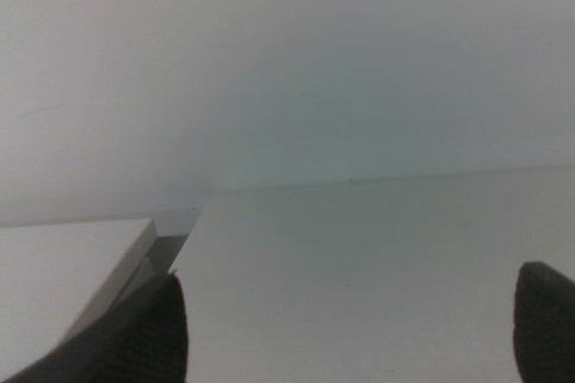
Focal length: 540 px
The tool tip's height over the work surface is 20.2 cm.
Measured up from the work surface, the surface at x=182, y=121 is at 9.8 cm.
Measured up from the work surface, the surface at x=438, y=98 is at 9.8 cm.
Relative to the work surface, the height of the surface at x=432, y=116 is 7.7 cm.
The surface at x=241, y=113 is 10.2 cm above the work surface.
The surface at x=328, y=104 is 10.3 cm above the work surface.
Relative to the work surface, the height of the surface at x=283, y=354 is 0.0 cm.
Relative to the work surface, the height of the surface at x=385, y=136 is 5.7 cm.
